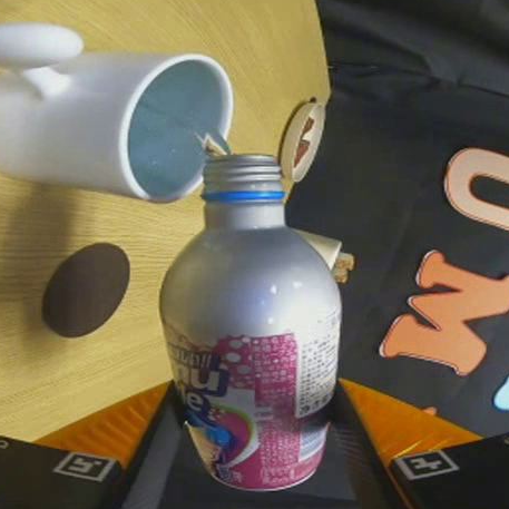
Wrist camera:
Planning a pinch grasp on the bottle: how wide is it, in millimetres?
It's about 62 millimetres across.
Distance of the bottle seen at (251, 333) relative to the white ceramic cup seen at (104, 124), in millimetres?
That's roughly 98 millimetres.
